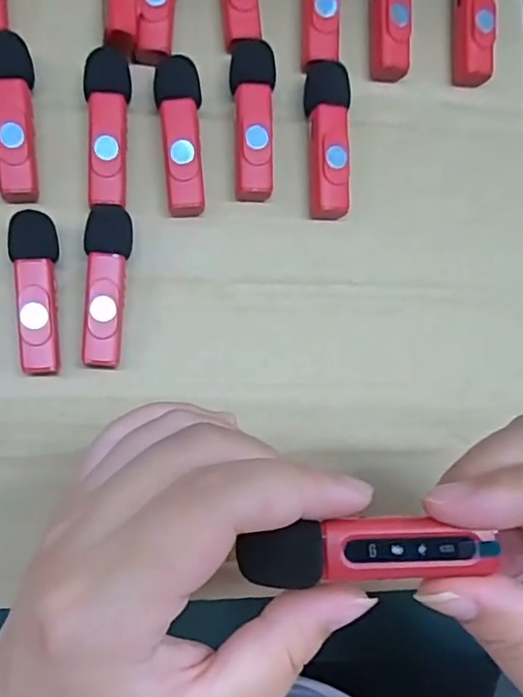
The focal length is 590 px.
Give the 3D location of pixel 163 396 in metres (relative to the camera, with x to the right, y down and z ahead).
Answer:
(-0.043, 0.022, 0.253)

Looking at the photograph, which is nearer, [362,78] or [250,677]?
[250,677]

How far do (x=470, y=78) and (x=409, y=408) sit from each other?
15.7 centimetres

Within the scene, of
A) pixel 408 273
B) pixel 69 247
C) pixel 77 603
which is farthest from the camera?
pixel 408 273

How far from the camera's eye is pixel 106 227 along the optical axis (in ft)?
0.811

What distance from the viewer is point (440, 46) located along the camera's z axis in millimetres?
315

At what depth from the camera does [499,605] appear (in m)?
0.149

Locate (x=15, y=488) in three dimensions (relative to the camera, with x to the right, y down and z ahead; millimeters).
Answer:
(-102, 58, 228)

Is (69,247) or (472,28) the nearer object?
(69,247)

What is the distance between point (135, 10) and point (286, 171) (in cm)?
9.0

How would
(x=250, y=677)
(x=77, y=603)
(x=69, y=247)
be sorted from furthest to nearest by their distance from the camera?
(x=69, y=247)
(x=250, y=677)
(x=77, y=603)

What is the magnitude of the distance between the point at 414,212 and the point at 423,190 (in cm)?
1.1

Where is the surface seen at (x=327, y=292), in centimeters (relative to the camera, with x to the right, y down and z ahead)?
(2.9, -2.3, 27.9)

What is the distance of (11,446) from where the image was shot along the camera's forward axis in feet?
0.758

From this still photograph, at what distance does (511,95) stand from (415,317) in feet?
0.395

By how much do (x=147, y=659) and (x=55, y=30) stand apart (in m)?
0.261

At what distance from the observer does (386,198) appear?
29.6cm

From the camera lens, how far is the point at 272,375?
0.868ft

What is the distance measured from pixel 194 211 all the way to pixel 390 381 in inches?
4.53

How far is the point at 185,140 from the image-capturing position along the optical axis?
0.258 metres

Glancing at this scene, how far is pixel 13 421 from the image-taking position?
23.4 cm

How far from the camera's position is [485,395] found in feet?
0.948

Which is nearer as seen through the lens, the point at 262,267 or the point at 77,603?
the point at 77,603
